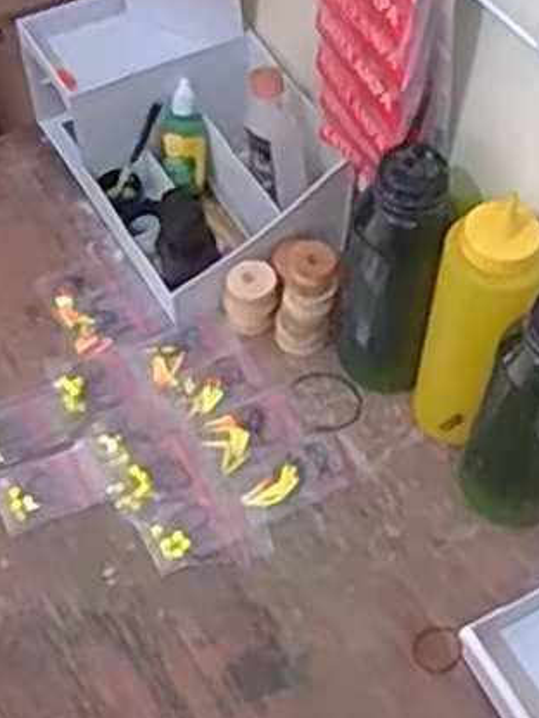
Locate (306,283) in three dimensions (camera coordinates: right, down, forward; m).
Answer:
(0.024, -0.048, 0.739)

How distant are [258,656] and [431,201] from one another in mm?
275

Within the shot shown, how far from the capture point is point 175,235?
0.78 metres

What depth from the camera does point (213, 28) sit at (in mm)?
816

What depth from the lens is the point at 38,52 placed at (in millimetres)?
854

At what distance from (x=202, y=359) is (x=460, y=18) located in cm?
28.9

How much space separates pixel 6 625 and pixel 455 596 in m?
0.26

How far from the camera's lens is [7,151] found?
35.46 inches

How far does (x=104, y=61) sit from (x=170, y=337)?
231 millimetres

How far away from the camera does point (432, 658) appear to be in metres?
0.68

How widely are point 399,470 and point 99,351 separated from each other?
0.21m

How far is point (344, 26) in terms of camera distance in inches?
26.11

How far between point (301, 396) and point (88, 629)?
0.642 ft

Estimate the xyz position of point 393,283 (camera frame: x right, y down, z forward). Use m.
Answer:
(0.074, -0.045, 0.700)

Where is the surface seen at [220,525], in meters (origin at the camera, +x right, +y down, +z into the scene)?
(-0.028, 0.100, 0.725)

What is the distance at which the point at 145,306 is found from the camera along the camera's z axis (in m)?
0.81

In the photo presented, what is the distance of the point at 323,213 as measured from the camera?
78.2cm

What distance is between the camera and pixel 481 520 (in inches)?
28.80
